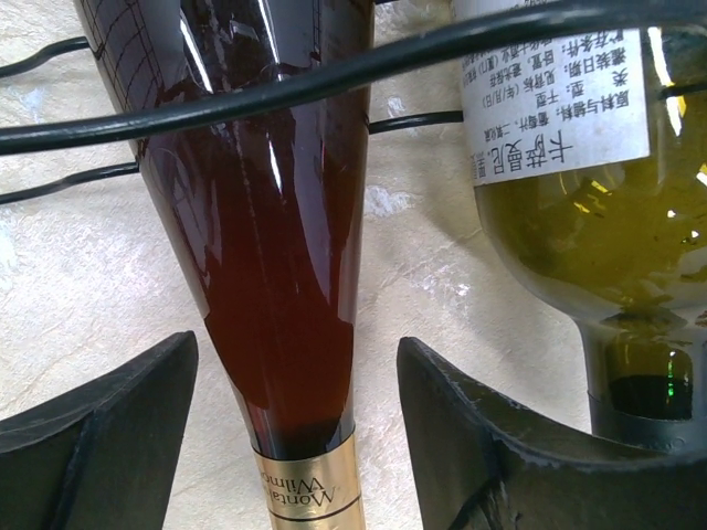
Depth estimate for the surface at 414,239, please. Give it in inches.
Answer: about 6.7 inches
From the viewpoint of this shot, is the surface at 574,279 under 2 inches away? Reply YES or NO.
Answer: NO
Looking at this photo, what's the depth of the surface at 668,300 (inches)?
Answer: about 4.1 inches
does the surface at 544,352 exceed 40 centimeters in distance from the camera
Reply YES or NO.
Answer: NO
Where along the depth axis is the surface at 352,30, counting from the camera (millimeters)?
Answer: about 108 millimeters
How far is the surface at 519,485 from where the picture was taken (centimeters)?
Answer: about 6.1 centimeters
